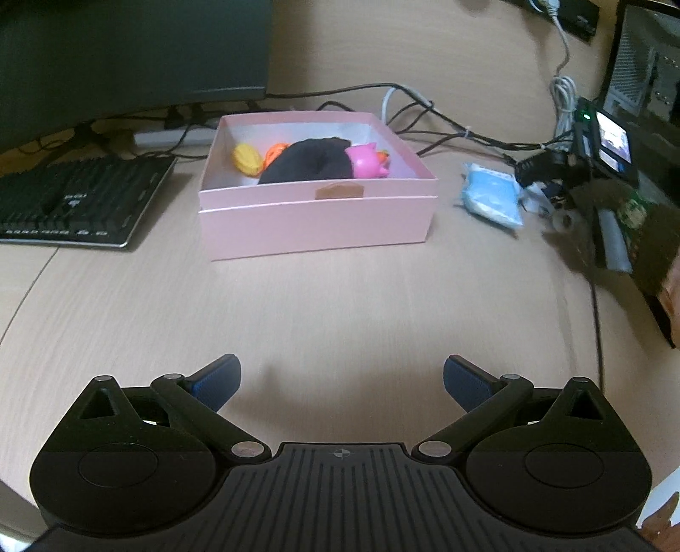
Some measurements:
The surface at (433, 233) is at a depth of 12.2 inches.
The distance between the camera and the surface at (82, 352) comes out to 6.9 inches.
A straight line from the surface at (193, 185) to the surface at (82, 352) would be 9.2 inches long.
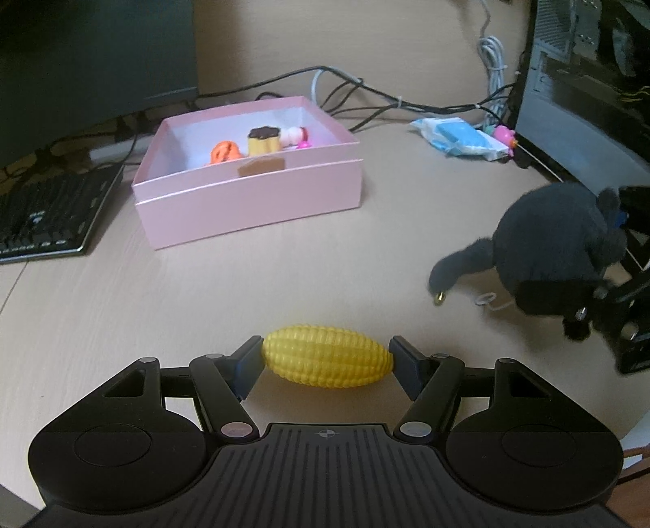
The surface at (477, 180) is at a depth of 13.7 inches.
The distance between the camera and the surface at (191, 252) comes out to 9.5 inches.
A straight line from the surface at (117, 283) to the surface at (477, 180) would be 16.4 inches long.
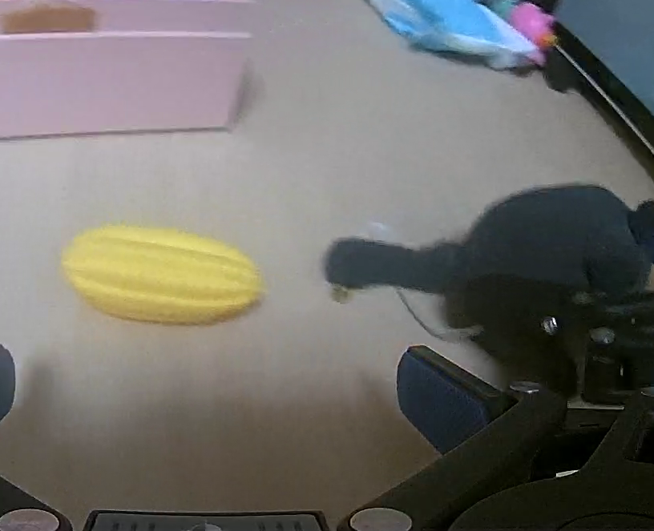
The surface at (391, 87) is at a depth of 14.5 inches.
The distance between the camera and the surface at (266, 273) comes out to 9.0 inches.
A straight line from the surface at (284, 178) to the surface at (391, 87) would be 5.3 inches long.
